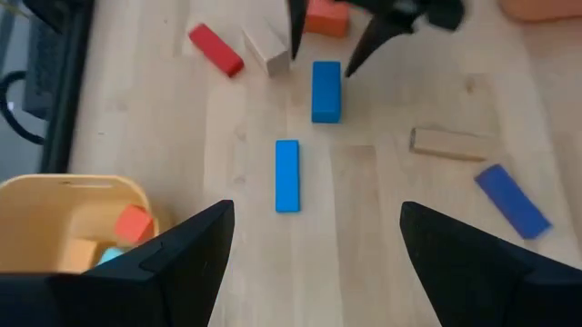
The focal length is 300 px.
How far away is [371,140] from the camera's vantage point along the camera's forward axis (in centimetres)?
31.7

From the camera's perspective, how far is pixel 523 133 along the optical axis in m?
0.308

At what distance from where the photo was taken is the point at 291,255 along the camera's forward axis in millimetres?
294

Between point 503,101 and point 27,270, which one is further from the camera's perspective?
point 503,101

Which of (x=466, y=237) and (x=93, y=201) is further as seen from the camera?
(x=93, y=201)

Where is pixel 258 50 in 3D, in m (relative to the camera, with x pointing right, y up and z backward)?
(-0.038, 0.126, -0.318)

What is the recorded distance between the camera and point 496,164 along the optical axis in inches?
11.50

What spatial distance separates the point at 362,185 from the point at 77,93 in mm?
348

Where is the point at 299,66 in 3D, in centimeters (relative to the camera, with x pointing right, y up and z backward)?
(0.7, 11.6, -34.3)

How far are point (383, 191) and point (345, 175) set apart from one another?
42 millimetres

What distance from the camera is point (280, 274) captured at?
0.290 m

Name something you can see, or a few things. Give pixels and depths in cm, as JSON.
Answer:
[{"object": "blue brick", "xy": [325, 91], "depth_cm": 30.3}, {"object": "yellow tray", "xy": [55, 196], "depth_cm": 28.1}]

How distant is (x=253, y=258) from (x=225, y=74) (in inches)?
8.12

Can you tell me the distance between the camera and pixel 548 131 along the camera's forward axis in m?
0.307

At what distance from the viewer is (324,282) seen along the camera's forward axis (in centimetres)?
28.6

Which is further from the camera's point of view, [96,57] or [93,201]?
[96,57]

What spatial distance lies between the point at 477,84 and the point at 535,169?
10.7 cm

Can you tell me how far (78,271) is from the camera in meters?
0.270
